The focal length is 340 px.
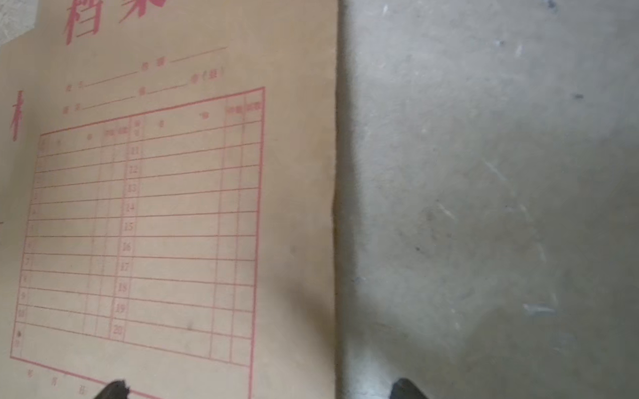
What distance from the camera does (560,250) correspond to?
0.395 feet

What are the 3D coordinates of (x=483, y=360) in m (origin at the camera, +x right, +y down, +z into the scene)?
(0.051, 0.049, 0.120)

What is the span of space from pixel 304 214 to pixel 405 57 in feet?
0.24

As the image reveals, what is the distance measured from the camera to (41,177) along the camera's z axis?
0.20m

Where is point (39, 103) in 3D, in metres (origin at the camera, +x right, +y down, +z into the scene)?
(-0.207, -0.067, 0.214)

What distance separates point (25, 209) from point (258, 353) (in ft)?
0.65

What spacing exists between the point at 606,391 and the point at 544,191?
0.182 feet

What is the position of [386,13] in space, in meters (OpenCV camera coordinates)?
(0.026, -0.073, 0.152)

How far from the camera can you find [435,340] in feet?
0.41

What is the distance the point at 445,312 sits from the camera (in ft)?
0.41

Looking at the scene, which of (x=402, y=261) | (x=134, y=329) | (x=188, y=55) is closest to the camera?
(x=402, y=261)

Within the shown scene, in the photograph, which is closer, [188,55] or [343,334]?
[343,334]

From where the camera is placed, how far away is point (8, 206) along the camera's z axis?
209 mm

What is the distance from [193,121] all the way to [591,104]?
15.9cm

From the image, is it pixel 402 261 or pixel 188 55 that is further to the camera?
pixel 188 55

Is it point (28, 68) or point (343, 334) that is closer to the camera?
point (343, 334)

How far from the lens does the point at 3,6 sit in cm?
28.0

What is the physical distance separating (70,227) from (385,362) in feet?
0.62

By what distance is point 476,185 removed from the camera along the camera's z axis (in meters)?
0.13

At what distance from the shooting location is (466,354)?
122 millimetres

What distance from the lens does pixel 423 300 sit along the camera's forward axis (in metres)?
0.13

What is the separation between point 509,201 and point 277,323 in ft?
0.31

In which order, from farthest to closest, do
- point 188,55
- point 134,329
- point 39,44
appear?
point 39,44 → point 188,55 → point 134,329
